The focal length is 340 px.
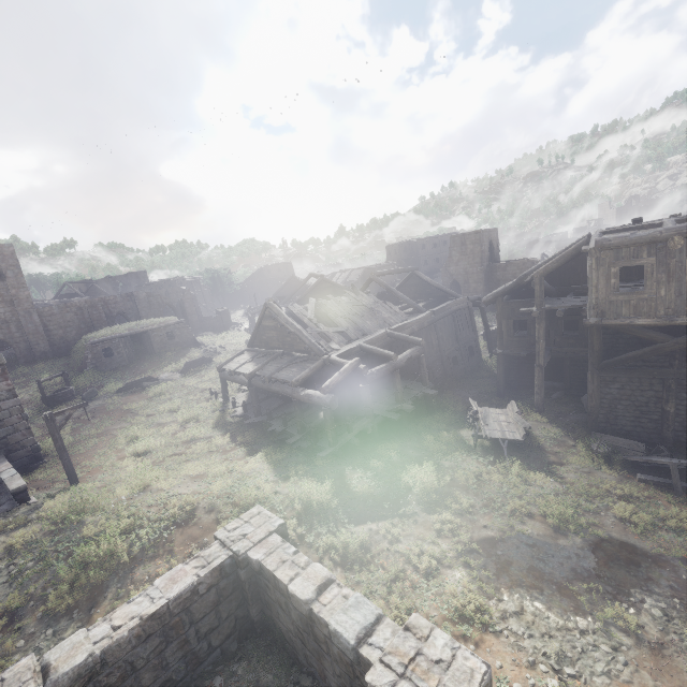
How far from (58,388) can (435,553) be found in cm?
3077

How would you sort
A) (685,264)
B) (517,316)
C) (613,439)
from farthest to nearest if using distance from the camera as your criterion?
(517,316) → (613,439) → (685,264)

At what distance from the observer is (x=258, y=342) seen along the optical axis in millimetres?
23250

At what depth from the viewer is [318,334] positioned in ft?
64.2

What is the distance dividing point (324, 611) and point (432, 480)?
26.1 ft

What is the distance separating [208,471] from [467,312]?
68.0 feet

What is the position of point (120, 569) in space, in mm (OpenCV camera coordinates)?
(-6439, 6532, 9930)

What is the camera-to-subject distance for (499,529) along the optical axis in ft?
35.2

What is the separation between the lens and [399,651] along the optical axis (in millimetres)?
5250

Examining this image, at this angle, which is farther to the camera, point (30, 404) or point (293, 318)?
point (30, 404)

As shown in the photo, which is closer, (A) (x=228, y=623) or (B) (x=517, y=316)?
(A) (x=228, y=623)

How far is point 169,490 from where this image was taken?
12750 millimetres

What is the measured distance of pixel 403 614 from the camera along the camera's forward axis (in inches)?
321

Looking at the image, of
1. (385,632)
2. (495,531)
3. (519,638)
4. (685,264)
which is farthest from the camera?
(685,264)

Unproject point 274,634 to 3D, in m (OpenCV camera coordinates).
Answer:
(-1.50, 6.32, 7.45)

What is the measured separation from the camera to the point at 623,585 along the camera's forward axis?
864 centimetres

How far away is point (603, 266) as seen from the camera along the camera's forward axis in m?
12.8

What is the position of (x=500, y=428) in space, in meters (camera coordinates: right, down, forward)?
(6.97, 3.78, 15.22)

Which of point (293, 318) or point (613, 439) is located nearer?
point (613, 439)

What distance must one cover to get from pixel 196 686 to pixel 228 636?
36.4 inches

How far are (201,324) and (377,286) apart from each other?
28.1m

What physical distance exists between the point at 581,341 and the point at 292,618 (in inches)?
714

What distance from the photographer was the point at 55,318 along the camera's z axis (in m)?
33.7
